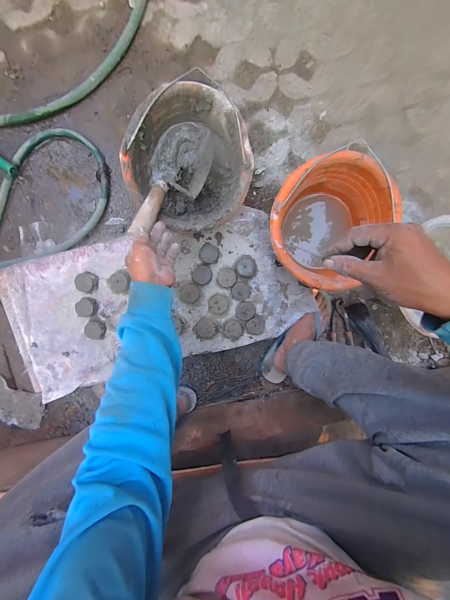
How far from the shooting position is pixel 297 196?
1.661 feet

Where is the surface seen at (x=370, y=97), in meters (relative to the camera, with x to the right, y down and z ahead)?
(0.357, -0.497, 0.571)

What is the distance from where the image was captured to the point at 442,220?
46.4cm

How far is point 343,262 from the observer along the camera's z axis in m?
0.265

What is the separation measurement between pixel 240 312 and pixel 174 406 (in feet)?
0.934

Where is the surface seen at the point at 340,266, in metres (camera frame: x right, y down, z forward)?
(0.133, -0.039, 0.268)

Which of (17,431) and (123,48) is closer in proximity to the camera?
(123,48)

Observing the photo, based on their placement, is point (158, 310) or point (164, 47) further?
point (164, 47)

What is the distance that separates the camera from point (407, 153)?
1.934 feet

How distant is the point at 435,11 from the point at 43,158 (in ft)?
3.308

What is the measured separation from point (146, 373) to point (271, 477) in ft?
0.851

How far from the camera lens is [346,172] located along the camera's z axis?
47.7cm

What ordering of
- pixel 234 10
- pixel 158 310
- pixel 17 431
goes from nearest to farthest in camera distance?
pixel 158 310 < pixel 234 10 < pixel 17 431

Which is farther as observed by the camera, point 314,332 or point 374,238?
point 314,332

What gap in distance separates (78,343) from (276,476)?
51.3 centimetres

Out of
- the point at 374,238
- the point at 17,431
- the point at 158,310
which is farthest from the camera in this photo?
the point at 17,431

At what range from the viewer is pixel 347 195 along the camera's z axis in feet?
1.712

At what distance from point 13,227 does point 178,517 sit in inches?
29.40

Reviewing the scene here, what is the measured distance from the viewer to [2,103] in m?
0.557

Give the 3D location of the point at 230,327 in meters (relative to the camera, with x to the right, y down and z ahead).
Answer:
(0.013, 0.067, 0.561)

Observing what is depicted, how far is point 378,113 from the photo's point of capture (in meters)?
0.569

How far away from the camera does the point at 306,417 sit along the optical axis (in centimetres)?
55.5

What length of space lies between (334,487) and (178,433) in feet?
1.318
